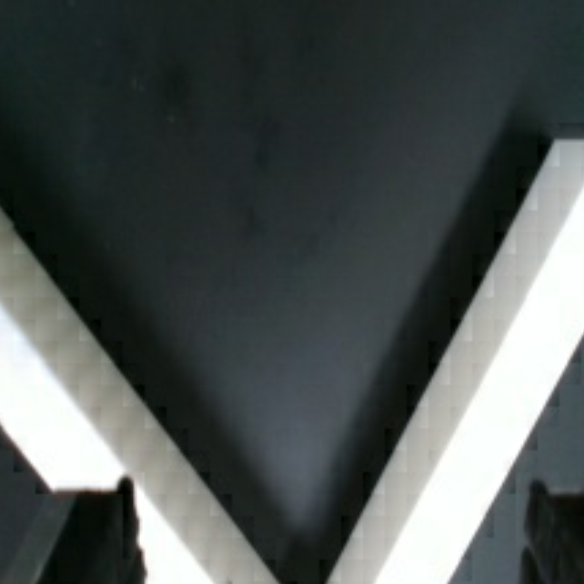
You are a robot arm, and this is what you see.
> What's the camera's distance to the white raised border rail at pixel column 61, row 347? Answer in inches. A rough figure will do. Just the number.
6
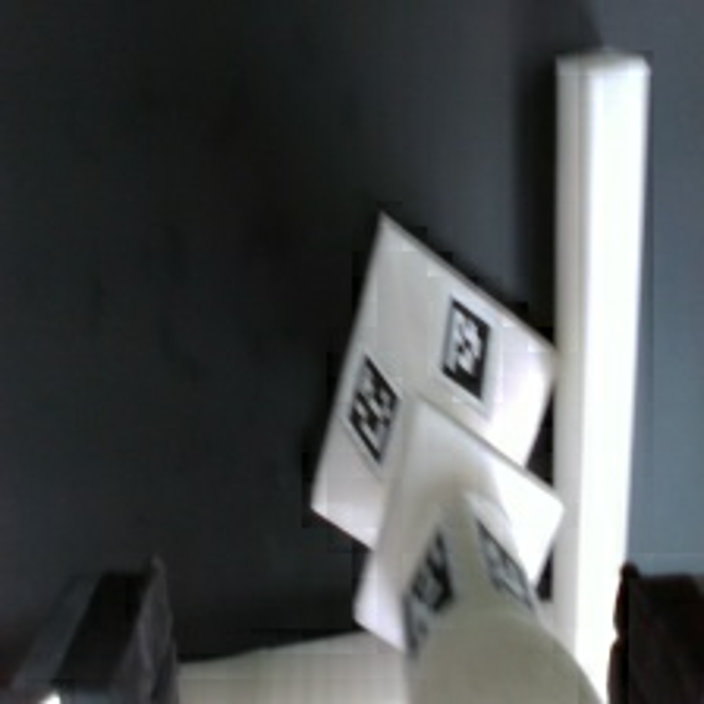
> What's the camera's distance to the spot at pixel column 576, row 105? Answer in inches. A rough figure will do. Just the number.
7
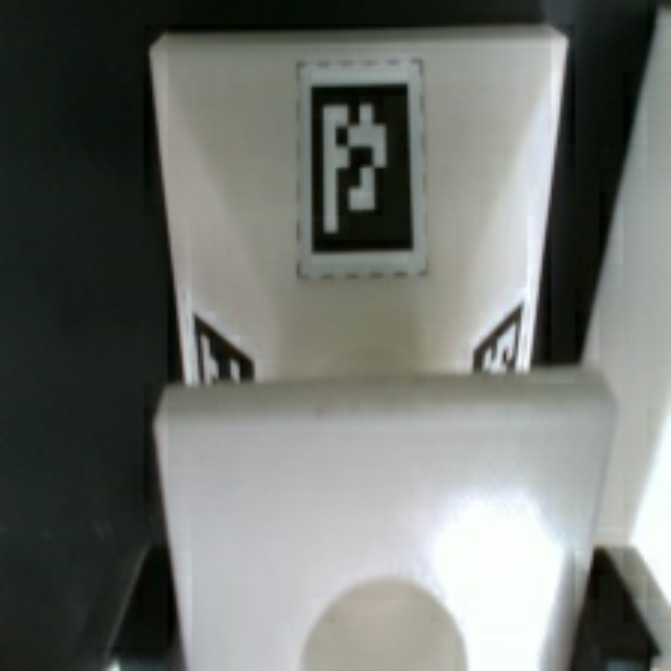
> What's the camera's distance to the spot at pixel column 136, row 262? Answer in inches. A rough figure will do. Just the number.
5
